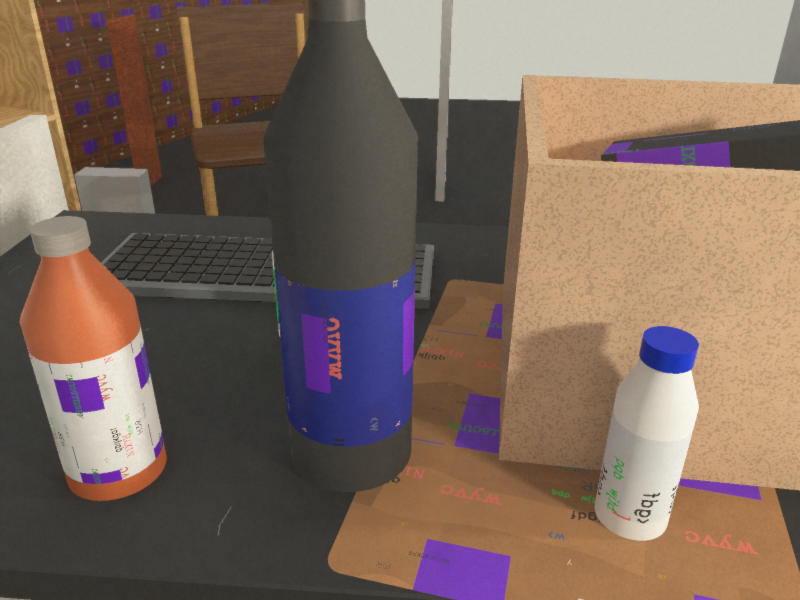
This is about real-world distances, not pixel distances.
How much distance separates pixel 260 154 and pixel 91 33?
1.715 meters

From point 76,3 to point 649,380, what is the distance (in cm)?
350.8

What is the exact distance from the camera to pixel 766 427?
0.456 metres

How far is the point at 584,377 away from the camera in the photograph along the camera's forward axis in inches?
18.00

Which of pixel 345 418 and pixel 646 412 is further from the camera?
pixel 345 418

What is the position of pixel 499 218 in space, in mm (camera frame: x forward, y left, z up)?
(2931, -420, 344)

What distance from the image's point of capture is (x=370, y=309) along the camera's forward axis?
16.01 inches

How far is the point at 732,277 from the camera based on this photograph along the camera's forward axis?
410 millimetres

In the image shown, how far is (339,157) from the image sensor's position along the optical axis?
359 mm

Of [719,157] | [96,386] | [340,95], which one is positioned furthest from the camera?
[719,157]

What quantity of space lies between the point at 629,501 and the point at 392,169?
0.247 meters

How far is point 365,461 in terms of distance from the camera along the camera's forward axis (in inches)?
18.13

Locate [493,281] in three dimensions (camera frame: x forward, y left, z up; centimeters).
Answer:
(74.7, -10.1, 2.0)

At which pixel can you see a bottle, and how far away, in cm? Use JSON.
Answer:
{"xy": [344, 255], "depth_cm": 38.6}

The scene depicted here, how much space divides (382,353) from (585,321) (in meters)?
0.130

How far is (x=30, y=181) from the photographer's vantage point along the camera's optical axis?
844 mm

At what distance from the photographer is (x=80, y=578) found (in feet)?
1.360

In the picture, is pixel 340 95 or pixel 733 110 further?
pixel 733 110
